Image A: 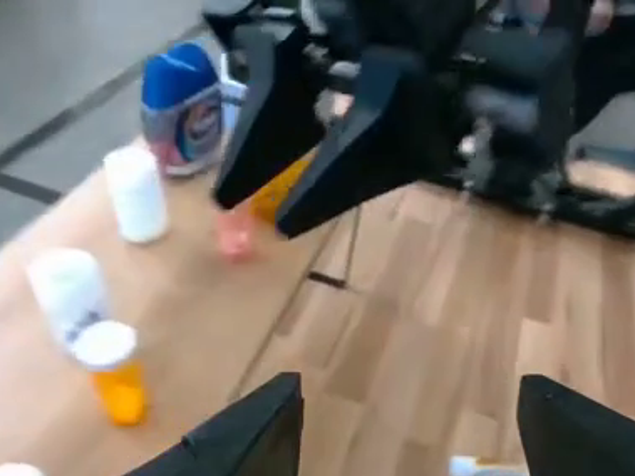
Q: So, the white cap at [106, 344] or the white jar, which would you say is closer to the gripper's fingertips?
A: white cap
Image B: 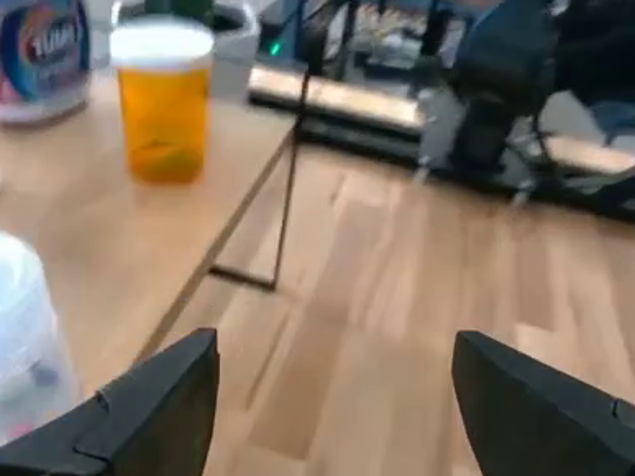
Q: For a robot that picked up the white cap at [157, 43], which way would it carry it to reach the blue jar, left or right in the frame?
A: left
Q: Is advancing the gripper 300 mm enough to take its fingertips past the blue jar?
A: Yes.
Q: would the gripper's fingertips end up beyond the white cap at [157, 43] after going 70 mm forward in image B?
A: No.
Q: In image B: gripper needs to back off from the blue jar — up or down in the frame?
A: down
